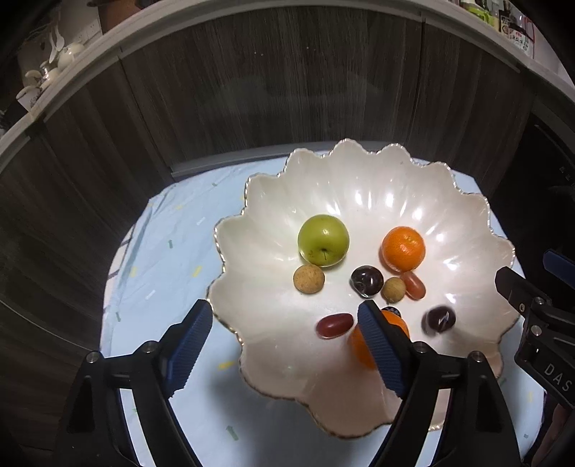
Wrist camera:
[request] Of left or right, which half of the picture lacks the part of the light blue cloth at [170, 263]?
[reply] right
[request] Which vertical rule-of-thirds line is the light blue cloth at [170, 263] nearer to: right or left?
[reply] left
